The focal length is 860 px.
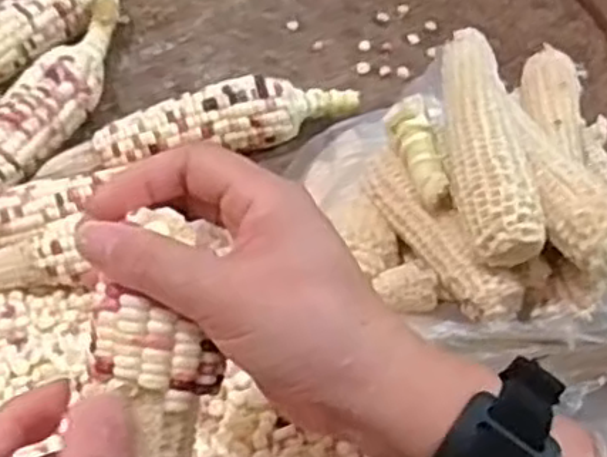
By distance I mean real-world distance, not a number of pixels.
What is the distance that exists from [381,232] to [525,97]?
5.13 inches

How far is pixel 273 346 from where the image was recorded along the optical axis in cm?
29.4

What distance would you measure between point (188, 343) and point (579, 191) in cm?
19.5

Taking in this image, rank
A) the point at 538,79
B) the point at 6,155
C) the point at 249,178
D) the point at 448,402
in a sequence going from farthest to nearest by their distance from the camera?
1. the point at 6,155
2. the point at 538,79
3. the point at 249,178
4. the point at 448,402

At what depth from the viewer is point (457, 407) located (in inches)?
11.34

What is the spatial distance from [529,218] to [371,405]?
0.135 m

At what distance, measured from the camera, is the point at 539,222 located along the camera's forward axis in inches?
14.92

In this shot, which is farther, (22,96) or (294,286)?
(22,96)

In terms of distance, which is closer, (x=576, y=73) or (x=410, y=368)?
(x=410, y=368)

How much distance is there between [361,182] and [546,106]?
11.5 centimetres

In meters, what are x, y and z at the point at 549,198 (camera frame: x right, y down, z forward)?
(0.117, -0.014, 0.399)

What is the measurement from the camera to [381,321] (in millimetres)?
296

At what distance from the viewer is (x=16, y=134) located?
24.63 inches

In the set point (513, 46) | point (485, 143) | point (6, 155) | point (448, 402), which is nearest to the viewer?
point (448, 402)

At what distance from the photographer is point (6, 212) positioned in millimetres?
570

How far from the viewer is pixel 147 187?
336 mm

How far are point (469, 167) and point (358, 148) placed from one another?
134 mm

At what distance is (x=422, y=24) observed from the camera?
737 millimetres

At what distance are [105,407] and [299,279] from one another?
0.263 feet

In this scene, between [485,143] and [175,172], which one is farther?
[485,143]

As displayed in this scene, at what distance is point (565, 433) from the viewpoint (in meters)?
0.300

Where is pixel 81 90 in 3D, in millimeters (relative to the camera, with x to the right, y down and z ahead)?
(-161, -101, 661)

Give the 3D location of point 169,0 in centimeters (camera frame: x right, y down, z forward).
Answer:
(-11.6, -20.1, 79.0)
